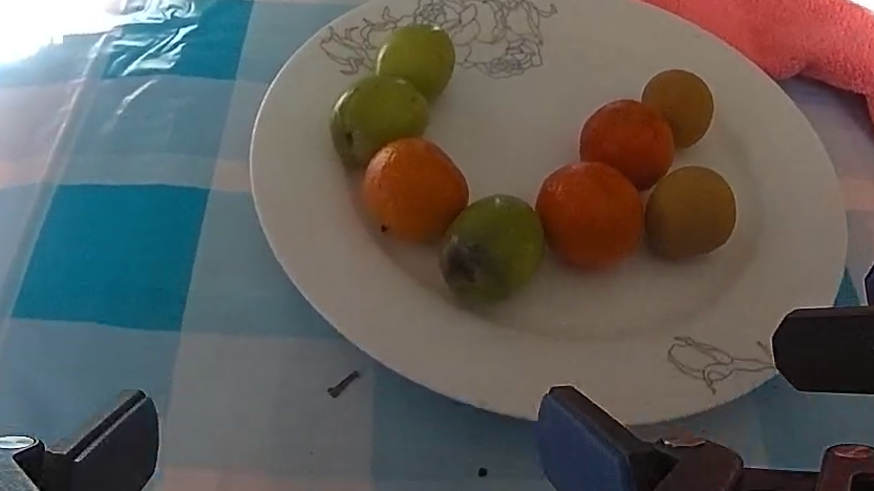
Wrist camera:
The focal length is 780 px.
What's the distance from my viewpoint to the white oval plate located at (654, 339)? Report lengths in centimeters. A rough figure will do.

21 cm

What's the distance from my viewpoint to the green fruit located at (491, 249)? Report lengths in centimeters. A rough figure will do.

21 cm

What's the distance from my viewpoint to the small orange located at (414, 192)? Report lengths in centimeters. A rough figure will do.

23 cm

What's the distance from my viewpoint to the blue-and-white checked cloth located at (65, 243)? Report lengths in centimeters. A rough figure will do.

25 cm

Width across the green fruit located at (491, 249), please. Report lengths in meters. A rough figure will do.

0.03 m

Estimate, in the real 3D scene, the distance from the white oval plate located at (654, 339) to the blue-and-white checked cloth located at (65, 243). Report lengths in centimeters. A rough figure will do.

19 cm

